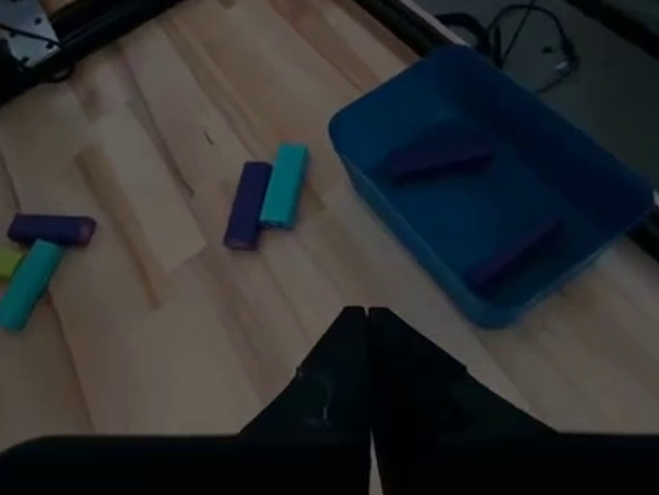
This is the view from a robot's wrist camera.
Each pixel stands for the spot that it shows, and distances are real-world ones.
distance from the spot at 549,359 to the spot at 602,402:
38 mm.
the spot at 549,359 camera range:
327 mm.
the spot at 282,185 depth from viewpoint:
405 mm.
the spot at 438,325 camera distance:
349 mm.
